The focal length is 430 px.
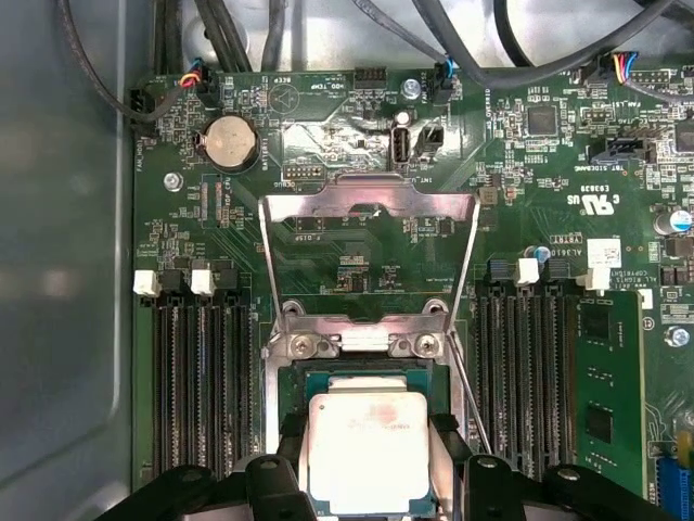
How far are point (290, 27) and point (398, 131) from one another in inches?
3.02

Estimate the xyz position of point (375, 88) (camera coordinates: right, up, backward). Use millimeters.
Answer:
(12, 70, -170)

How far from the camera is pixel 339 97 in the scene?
0.559 ft

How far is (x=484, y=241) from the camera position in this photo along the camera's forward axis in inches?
6.57

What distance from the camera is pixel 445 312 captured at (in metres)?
0.165

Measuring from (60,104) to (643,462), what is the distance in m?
0.209

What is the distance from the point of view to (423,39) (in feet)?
0.609

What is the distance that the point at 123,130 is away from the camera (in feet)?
0.540

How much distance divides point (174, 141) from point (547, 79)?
150mm

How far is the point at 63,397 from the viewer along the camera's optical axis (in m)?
0.131

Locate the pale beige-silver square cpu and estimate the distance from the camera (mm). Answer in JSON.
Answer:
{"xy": [369, 449], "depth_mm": 153}

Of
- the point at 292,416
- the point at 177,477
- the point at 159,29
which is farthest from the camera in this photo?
the point at 159,29

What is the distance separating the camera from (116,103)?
14.6 centimetres

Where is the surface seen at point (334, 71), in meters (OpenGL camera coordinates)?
(-0.004, 0.077, -0.171)

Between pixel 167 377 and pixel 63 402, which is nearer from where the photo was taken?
pixel 63 402

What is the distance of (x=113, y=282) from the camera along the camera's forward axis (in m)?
0.159

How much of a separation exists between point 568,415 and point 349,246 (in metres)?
0.103

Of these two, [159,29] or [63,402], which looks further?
[159,29]
